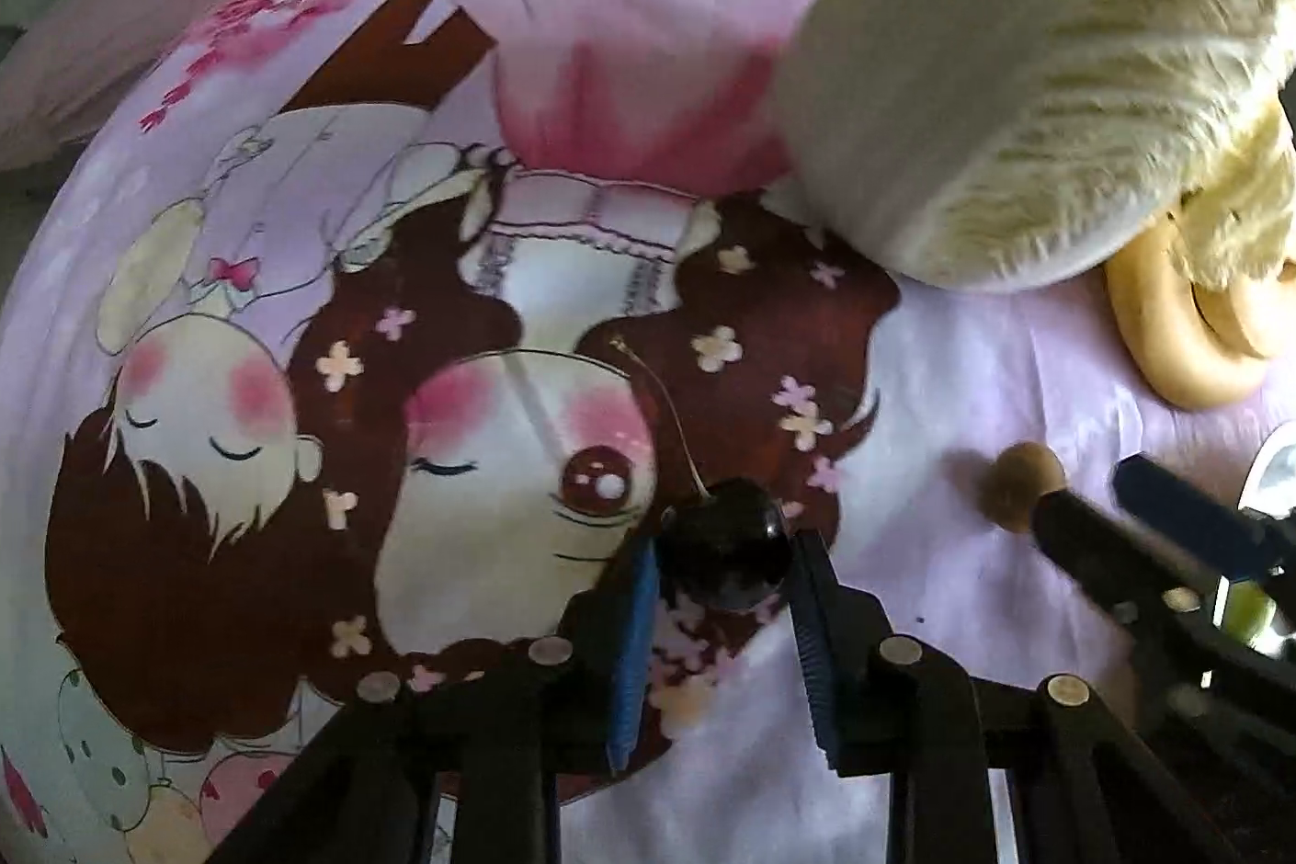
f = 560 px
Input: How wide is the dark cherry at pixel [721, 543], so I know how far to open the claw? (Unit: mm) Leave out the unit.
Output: 29
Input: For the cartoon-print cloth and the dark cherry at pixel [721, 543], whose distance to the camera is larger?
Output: cartoon-print cloth
